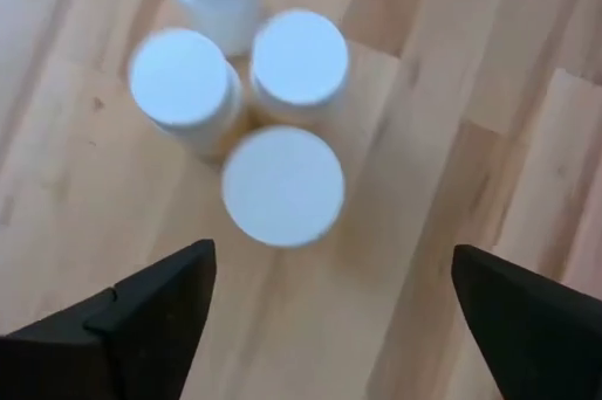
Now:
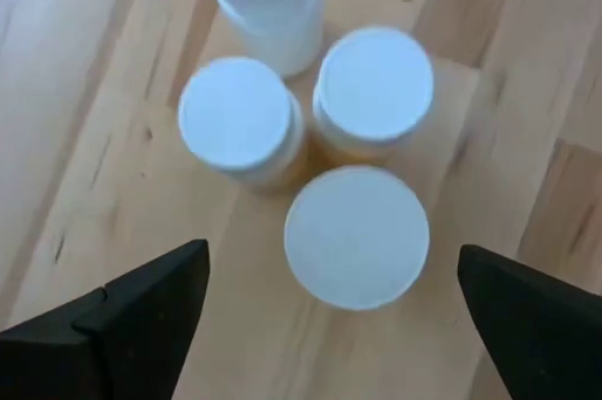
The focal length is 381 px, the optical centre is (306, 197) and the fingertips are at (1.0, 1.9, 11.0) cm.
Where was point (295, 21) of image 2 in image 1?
[235, 2]
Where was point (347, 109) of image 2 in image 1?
[279, 78]
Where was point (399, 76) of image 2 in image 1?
[321, 52]
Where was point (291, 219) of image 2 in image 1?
[229, 173]
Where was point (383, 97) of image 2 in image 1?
[307, 69]
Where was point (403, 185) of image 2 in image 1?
[325, 146]
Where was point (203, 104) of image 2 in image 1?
[154, 68]
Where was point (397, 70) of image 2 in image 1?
[319, 47]
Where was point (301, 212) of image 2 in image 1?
[239, 166]
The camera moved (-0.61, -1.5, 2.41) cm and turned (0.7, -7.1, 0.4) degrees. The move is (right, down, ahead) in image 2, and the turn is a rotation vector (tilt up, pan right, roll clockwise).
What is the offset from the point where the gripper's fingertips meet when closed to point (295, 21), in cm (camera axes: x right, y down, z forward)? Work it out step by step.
In image 1: (235, 2)
Lens distortion: small
Corrected for the turn = (235, 2) rotated by (-0.7, 7.1, -0.4) degrees = (282, 11)
Parallax in x = 282 - 295 = -13 px
Pixels from centre = 282 - 306 = -24 px
Depth = (focal length * move right - pixels from centre * move ahead) / parallax = (381 * (-0.61) - (-24) * 2.41) / (-13) = (-232.41 - (-57.84)) / (-13) = -174.57 / (-13) = 13.4 cm
Right of the camera = (x - centre x) * depth / focal length = (295 - 306) * 13.4 / 381 = -0.4 cm
Down from the camera = (y - centre y) * depth / focal length = (21 - 197) * 13.4 / 381 = -6.2 cm
Offset = (right, down, depth) - fingertips = (-0.4, -6.2, 13.4) - (1.0, 1.9, 11.0) = (-1.4, -8.1, 2.4) cm
Would closing now pinch that exact spot? no
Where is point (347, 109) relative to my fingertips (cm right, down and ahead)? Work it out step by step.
In image 1: (279, 78)
Lens distortion: small
Corrected for the turn = (279, 78) rotated by (-0.7, 7.1, -0.4) degrees = (325, 83)
Parallax in y = 83 - 109 = -26 px
Pixels from centre = 83 - 197 = -114 px
Depth = (focal length * move down - pixels from centre * move ahead) / parallax = (381 * (-1.5) - (-114) * 2.41) / (-26) = (-571.5 - (-274.74)) / (-26) = -296.76 / (-26) = 11.4 cm
Right of the camera = (x - centre x) * depth / focal length = (347 - 306) * 11.4 / 381 = 1.2 cm
Down from the camera = (y - centre y) * depth / focal length = (109 - 197) * 11.4 / 381 = -2.6 cm
Offset = (right, down, depth) - fingertips = (1.2, -2.6, 11.4) - (1.0, 1.9, 11.0) = (0.2, -4.5, 0.4) cm
Would closing now pinch that exact spot? no
